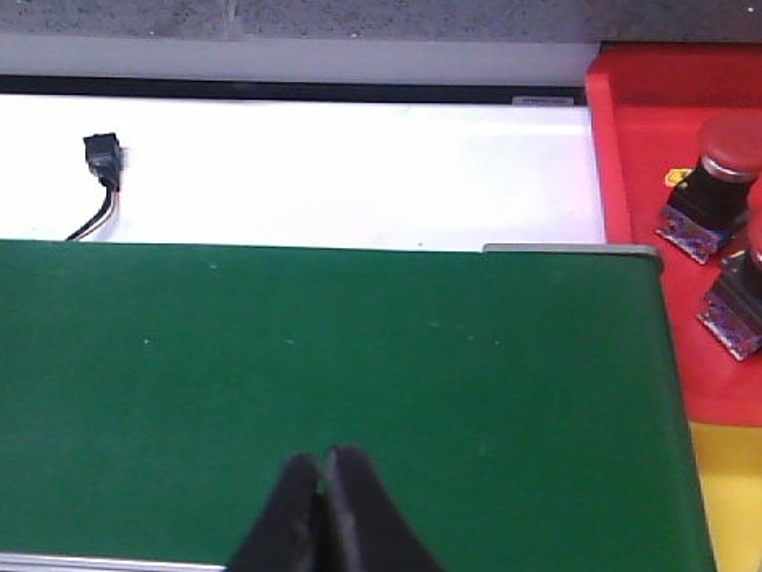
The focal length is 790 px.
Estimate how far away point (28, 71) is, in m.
0.542
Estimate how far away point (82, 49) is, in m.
0.515
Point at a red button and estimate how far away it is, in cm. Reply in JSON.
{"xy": [741, 142], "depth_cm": 37.5}
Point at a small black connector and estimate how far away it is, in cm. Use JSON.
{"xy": [105, 161], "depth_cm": 48.8}
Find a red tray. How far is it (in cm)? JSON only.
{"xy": [653, 94], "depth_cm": 48.9}
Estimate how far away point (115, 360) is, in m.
0.343
